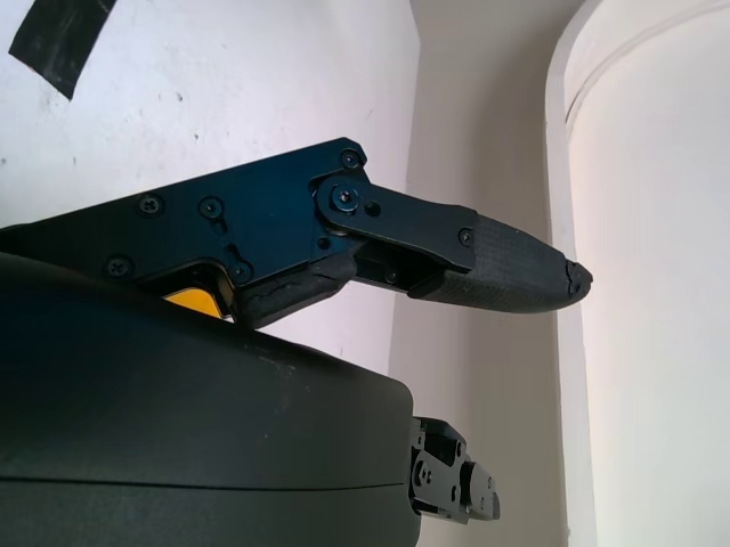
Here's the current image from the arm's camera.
When you look at this photo, can you tell me which of the two, the surface at <639, 41> or the surface at <388, 103>, is positioned farther away from the camera that took it?
[A] the surface at <639, 41>
[B] the surface at <388, 103>
[A]
Tell me the depth offset from the surface at <37, 198> to the surface at <488, 99>.
[A] 0.75 metres
[B] 1.37 metres
[A]
camera distance: the surface at <705, 351> less than the surface at <565, 385>?
[A] Yes
[B] No
[B]
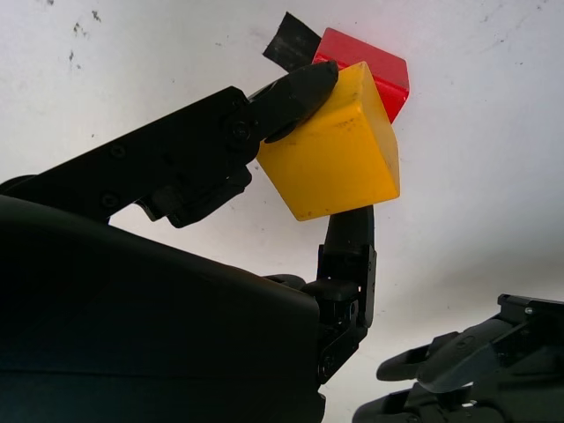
When you look at this photo, can you tell me which of the two, the surface at <419, 392> or the surface at <418, 266>, is positioned farther away from the camera that took it?
[A] the surface at <418, 266>
[B] the surface at <419, 392>
[A]
camera distance: the surface at <354, 382> less than the surface at <550, 46>?
[A] No
[B] Yes
[A]
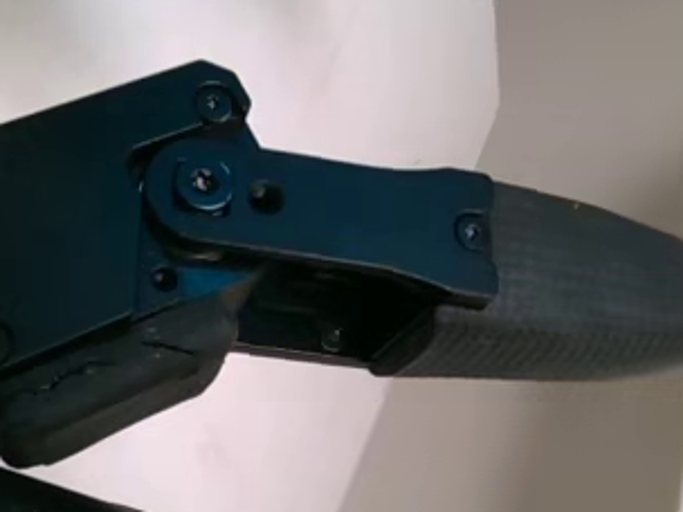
When you look at this photo, can you tell me which of the two, the surface at <338, 398> or the surface at <639, 95>, is positioned farther away from the camera that took it?
[A] the surface at <639, 95>
[B] the surface at <338, 398>
[A]
camera distance: the surface at <488, 66> less than the surface at <618, 39>?
[A] Yes
[B] No
[A]
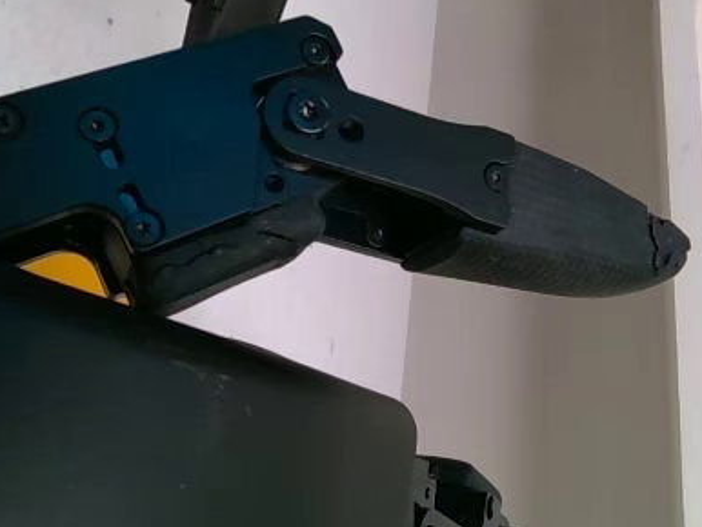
When you look at this photo, can you tell me which of the two, the surface at <533, 69> or the surface at <599, 378>, is positioned farther away from the camera that took it?
[A] the surface at <599, 378>
[B] the surface at <533, 69>
[B]
camera distance: the surface at <162, 198> less than the surface at <701, 507>?
[A] Yes
[B] No
[A]
